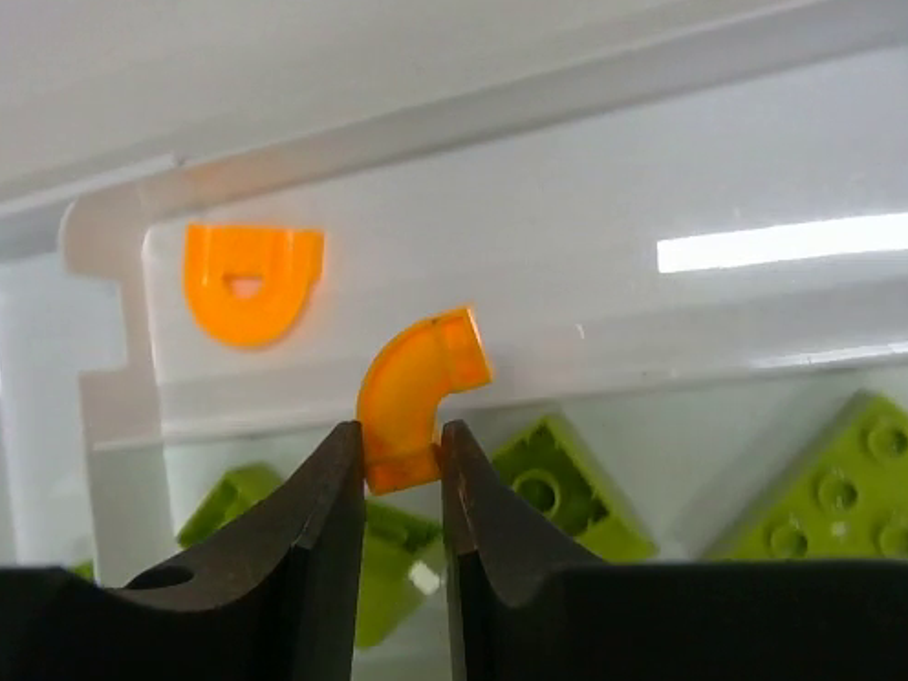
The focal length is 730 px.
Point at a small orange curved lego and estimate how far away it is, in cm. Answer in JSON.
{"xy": [432, 361], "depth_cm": 15.0}
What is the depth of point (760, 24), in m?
0.17
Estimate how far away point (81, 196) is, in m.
0.22
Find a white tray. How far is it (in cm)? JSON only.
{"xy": [562, 196], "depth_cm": 20.9}
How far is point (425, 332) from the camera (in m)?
0.15
